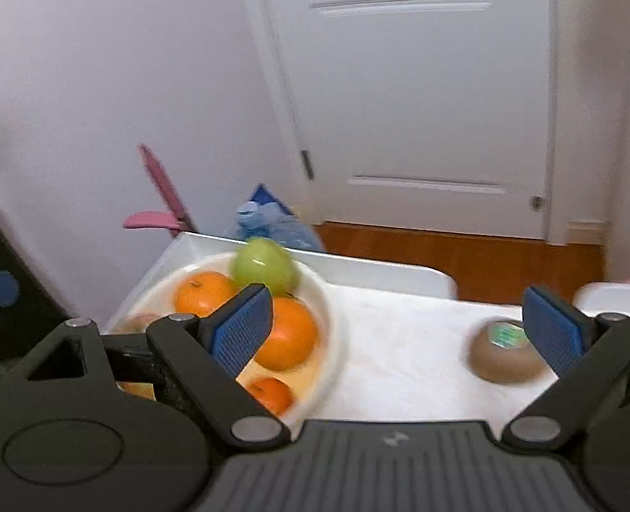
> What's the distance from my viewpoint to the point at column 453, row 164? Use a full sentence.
The camera is separated from the point at column 453, row 164 by 50.0 in.
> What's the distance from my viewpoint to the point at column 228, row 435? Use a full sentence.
The camera is separated from the point at column 228, row 435 by 2.5 in.
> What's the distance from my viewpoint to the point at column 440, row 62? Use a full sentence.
The camera is separated from the point at column 440, row 62 by 42.0 in.
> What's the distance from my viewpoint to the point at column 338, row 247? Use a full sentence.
The camera is separated from the point at column 338, row 247 by 61.6 in.
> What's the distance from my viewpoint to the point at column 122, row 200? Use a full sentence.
The camera is separated from the point at column 122, row 200 by 36.5 in.
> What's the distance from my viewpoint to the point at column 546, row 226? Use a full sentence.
The camera is separated from the point at column 546, row 226 by 50.6 in.
